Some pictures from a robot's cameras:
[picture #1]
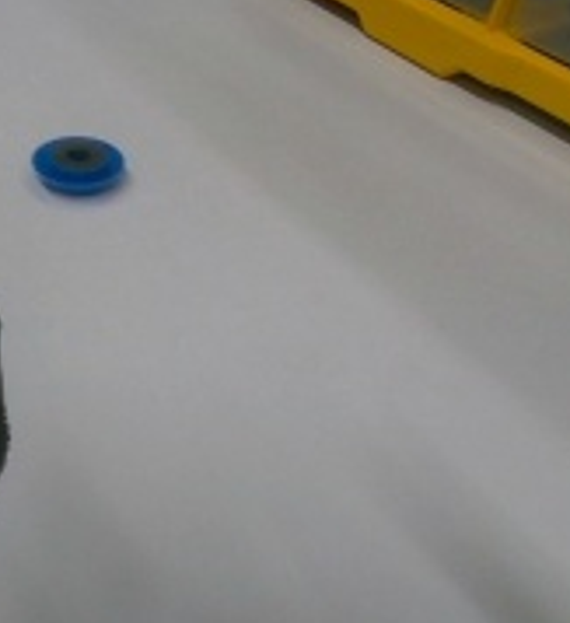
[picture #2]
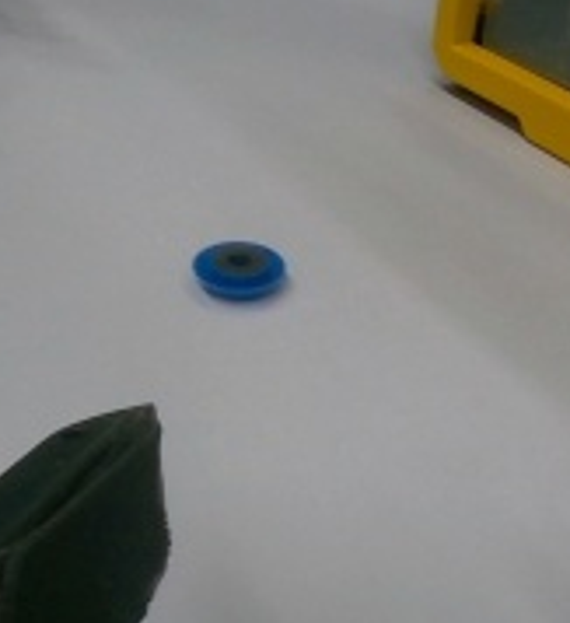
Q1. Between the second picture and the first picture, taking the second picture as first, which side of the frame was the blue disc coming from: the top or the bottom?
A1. The bottom.

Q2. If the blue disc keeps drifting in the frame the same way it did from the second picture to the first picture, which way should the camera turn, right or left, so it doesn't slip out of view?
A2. Left.

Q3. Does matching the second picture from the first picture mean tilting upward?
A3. Yes.

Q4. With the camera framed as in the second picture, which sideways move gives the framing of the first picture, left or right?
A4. Right.

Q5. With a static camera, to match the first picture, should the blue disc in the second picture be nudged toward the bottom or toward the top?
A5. Toward the top.

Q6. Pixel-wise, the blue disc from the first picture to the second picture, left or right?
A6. Right.

